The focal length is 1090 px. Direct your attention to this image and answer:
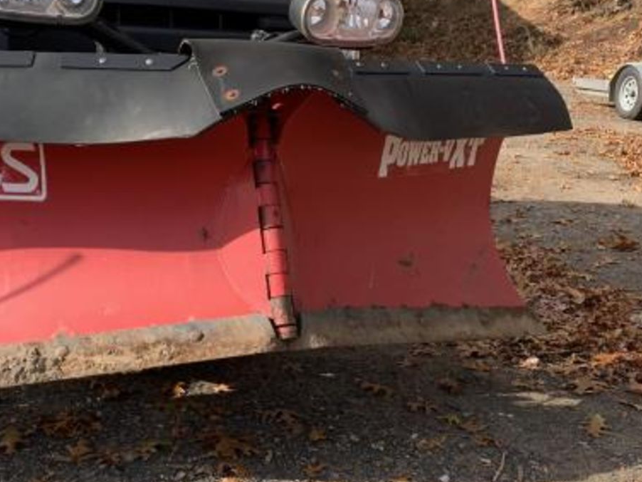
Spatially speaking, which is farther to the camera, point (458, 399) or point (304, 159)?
point (458, 399)

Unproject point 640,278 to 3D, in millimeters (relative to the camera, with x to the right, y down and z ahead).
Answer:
(1894, 226, 6538)

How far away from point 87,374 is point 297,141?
0.96 metres

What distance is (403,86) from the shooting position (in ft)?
10.8

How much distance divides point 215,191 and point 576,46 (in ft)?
62.0

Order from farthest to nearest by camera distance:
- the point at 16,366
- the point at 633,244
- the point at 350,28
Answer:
the point at 633,244 > the point at 350,28 > the point at 16,366

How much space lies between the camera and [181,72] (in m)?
2.96

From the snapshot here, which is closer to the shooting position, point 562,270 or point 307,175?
point 307,175

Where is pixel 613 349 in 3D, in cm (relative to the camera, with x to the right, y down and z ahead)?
(136, 51, 513)

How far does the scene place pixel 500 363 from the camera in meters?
4.87

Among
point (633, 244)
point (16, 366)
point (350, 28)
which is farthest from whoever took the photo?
point (633, 244)

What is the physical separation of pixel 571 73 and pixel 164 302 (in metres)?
17.1

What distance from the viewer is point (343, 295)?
3.47m

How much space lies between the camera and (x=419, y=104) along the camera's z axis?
3322mm

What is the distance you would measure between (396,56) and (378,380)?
18.6 m

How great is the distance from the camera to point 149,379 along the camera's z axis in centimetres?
426

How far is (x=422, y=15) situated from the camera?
2406 centimetres

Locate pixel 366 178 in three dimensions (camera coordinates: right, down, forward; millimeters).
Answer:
(150, -206, 3599)

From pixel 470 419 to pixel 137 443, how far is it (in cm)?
128

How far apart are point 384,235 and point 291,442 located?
0.80m

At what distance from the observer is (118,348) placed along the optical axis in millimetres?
3100

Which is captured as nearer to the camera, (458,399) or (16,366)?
(16,366)

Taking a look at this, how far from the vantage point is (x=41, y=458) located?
3497mm
